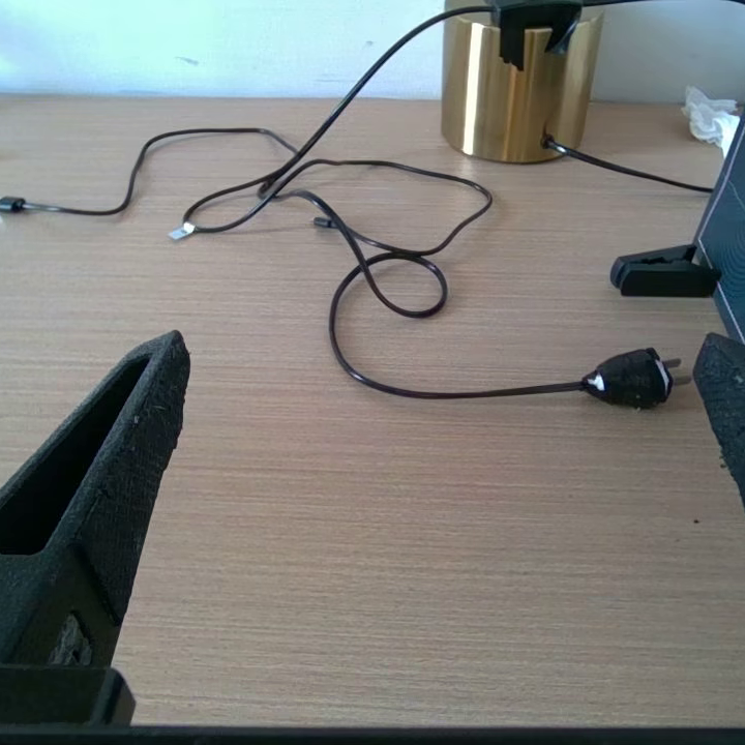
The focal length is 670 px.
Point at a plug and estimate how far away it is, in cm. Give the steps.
Pixel: (633, 381)
Opposite edges: (587, 393), (670, 371)
Apparent size = √((670 − 587)² + (393 − 371)²) = 86 px
Physical size ≈ 4.6 cm
Depth = focal length × physical size / apparent size = 670 × 4.6 / 86 = 35.8 cm
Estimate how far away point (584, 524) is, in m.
0.312
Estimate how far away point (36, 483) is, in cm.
8.2
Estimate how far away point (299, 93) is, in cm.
62.5
